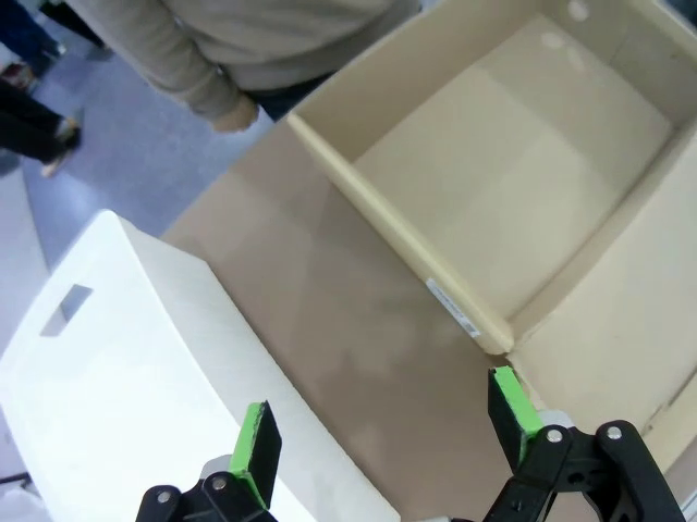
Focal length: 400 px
the white plastic box located at 132,360 z distance from camera (mm) = 342
depth to the spot at pixel 68,169 (mm) = 1866
distance between the spot at pixel 136,189 and the spot at pixel 31,202 (mm) = 1047
measured depth of the spot at pixel 301,344 (mm) = 361
the spot at pixel 411,81 z distance from camera (mm) = 322
nearer of the spot at pixel 596,468 and the spot at pixel 136,189 = spot at pixel 596,468
the spot at pixel 31,202 compared to the spot at pixel 198,290, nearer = spot at pixel 198,290
